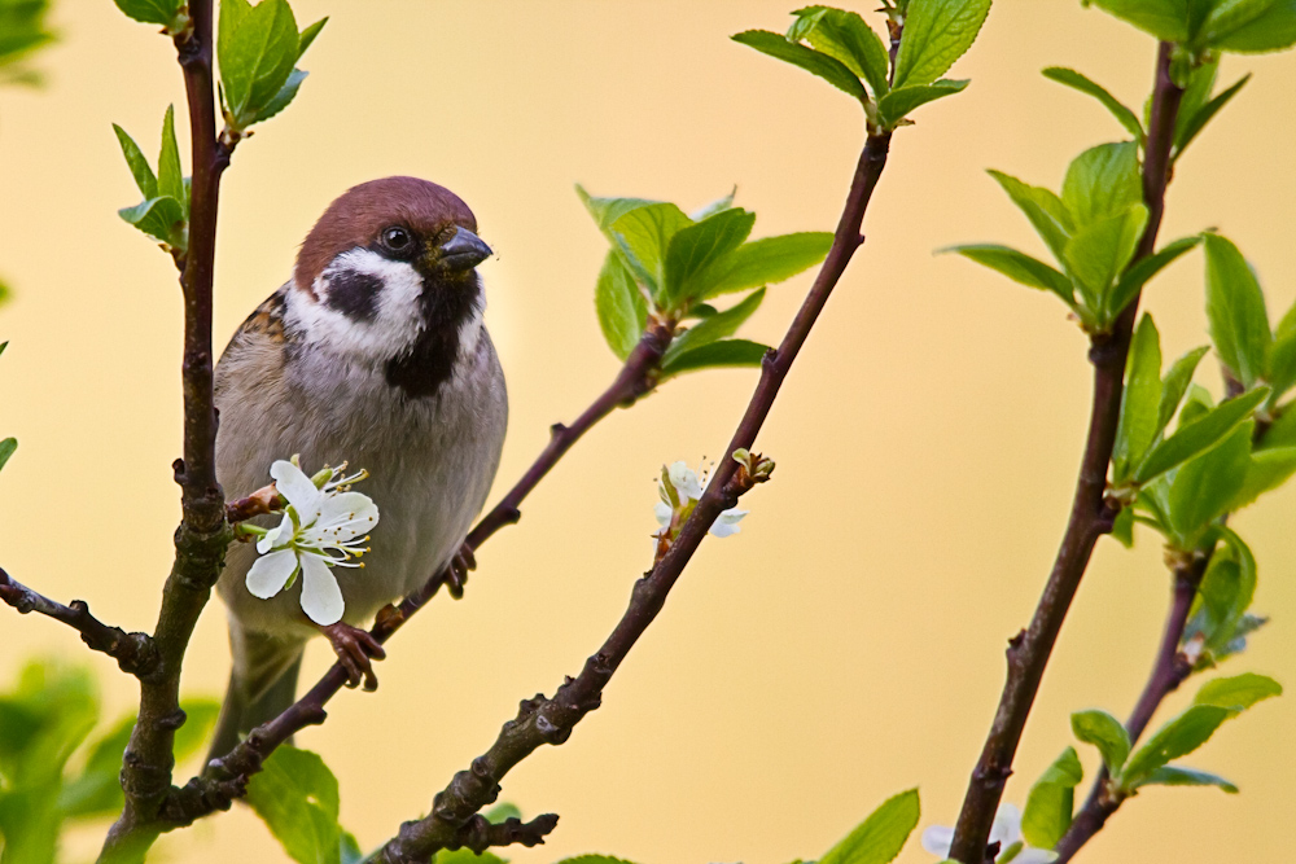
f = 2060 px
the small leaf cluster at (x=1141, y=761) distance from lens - 31 cm
